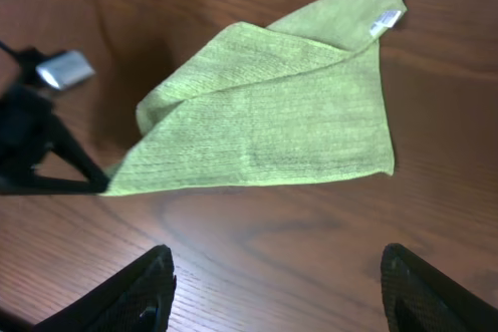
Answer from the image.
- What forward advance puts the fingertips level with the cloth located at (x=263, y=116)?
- Around 26.6 cm
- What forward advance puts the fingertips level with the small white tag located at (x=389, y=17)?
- Around 31.3 cm
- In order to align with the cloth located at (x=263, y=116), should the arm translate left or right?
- Left
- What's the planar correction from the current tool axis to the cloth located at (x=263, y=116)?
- Left 1.2 cm; down 4.3 cm
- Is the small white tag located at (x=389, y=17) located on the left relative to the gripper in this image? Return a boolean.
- False
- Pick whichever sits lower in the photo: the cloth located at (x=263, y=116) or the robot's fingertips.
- The robot's fingertips
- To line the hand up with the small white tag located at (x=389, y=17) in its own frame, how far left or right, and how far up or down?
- Right 12.5 cm; up 5.6 cm
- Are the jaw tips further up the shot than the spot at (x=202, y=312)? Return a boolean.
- True
